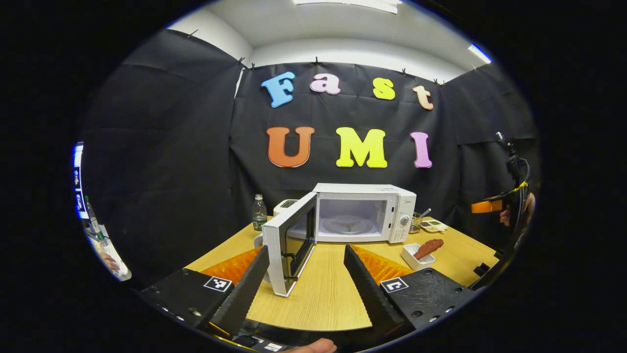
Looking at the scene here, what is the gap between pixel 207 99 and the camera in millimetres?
652

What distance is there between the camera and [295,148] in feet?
3.063

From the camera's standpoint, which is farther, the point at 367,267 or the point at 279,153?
the point at 279,153

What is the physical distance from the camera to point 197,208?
682mm

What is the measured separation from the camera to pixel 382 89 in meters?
0.894

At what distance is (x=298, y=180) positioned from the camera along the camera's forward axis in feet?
3.059

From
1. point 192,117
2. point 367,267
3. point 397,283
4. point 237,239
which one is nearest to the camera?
point 397,283

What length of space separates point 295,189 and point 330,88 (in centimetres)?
80.9

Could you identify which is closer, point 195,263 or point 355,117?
point 195,263

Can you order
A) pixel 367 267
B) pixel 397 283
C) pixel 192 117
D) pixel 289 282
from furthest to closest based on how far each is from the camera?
pixel 192 117 > pixel 289 282 > pixel 367 267 > pixel 397 283

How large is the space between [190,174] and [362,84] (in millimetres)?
1273

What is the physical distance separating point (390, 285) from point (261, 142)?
0.988 meters

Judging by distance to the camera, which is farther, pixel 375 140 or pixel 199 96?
pixel 375 140

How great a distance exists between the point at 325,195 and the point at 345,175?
44.3 cm

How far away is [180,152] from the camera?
57.5 cm

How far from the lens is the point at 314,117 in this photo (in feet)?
3.061

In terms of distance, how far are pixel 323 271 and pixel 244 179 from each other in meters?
0.781

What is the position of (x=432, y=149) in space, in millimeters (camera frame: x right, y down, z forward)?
(856, -238, 846)

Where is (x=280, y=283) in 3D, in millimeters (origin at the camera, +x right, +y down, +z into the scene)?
(-63, 240, 248)

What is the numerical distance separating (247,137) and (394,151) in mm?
953

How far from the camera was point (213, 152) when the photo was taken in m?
0.769

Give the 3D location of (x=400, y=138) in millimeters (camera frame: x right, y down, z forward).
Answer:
(597, -311, 893)

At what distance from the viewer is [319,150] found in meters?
0.935
